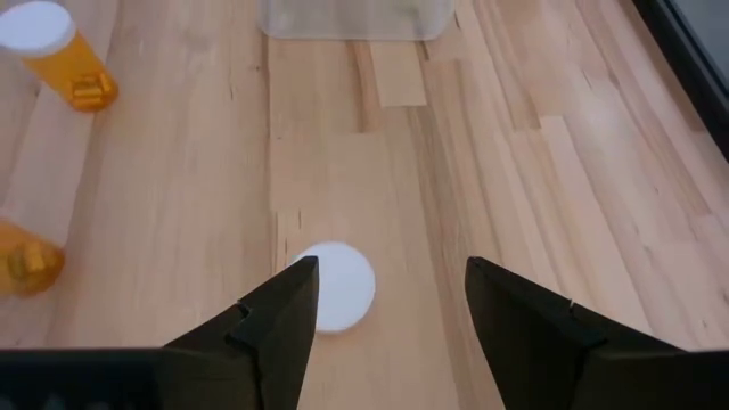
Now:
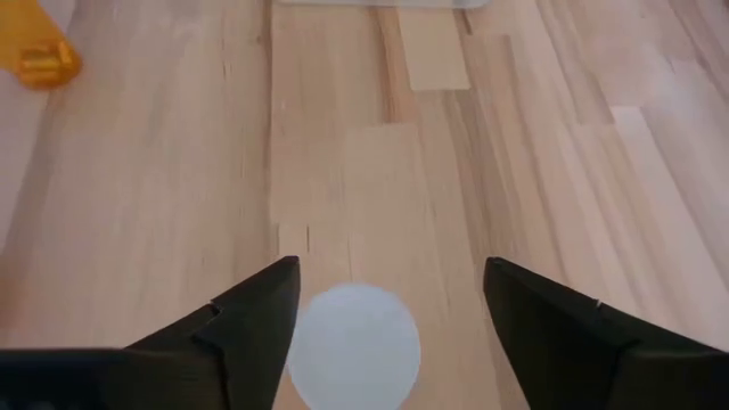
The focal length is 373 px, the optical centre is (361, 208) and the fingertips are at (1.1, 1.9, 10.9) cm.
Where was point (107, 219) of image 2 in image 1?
[144, 213]
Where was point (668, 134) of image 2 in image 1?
[583, 138]
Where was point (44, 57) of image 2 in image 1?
[91, 87]
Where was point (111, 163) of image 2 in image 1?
[144, 169]
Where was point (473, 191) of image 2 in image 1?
[428, 187]
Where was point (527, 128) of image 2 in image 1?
[472, 135]
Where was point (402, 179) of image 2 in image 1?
[373, 176]
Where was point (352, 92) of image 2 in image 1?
[333, 108]
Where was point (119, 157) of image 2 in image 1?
[150, 164]
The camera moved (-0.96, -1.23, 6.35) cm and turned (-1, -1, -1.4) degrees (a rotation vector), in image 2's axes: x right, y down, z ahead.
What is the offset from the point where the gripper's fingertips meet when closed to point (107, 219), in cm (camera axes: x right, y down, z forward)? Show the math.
In image 1: (144, 213)
Lens distortion: small
With the camera's turn undone = (144, 213) rotated by (1, 1, 1.4) degrees = (153, 201)
Shift in x = 153 - 107 = 46 px
Pixels from centre = 153 - 361 = -208 px
Depth = (focal length * move right - pixels from centre * move ahead) / shift = (373 * (-0.96) - (-208) * 6.35) / 46 = (-358.08 - (-1320.8)) / 46 = 962.72 / 46 = 20.9 cm
Right of the camera ≈ -14.4 cm
Down from the camera ≈ 0.6 cm
From the fingertips = (right, down, depth) - fingertips = (-14.4, 0.6, 20.9) - (1.1, 1.9, 10.9) = (-15.5, -1.3, 10.0) cm
Is that point where the fingertips would close? no
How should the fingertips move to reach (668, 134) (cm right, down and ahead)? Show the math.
In image 1: (583, 138)
Lens distortion: small
With the camera's turn undone = (583, 138) rotated by (1, 1, 1.4) degrees = (594, 136)
Shift in x = 594 - 668 = -74 px
Pixels from centre = 594 - 361 = 233 px
Depth = (focal length * move right - pixels from centre * move ahead) / shift = (373 * (-0.96) - 233 * 6.35) / (-74) = (-358.08 - 1479.55) / (-74) = -1837.63 / (-74) = 24.8 cm
Right of the camera ≈ 20.6 cm
Down from the camera ≈ -5.0 cm
From the fingertips = (right, down, depth) - fingertips = (20.6, -5.0, 24.8) - (1.1, 1.9, 10.9) = (19.5, -6.9, 13.9) cm
Is that point where the fingertips would close? no
